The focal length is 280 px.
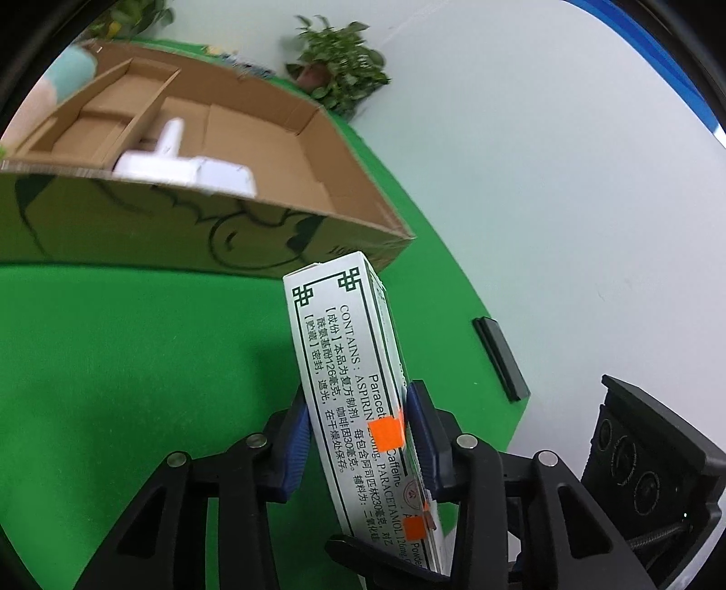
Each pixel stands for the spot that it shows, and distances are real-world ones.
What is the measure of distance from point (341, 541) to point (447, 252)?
2.001 ft

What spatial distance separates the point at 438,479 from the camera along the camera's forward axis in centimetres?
6.4

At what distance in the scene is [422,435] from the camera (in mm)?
82

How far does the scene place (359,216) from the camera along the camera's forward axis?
291 millimetres

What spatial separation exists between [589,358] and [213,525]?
25.66 inches

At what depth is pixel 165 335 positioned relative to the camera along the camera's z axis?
12.6 centimetres

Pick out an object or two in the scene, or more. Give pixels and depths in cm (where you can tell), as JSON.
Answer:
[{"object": "small black bar", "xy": [502, 359], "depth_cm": 40.9}, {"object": "green felt table", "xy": [114, 363]}]

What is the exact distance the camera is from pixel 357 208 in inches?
11.57

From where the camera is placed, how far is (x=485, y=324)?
1.450 ft

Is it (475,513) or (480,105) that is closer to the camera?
(475,513)

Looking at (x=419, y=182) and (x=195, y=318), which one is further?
(x=419, y=182)

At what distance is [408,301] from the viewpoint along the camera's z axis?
1.103 feet

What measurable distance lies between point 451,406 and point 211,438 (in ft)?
0.774

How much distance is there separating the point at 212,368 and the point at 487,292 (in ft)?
1.952

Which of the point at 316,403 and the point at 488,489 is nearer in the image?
the point at 488,489

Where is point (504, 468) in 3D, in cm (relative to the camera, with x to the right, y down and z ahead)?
(4.2, 4.6, 6.5)

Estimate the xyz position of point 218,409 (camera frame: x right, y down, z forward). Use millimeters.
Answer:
(-77, 51, 128)

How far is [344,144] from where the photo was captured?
31.7 cm
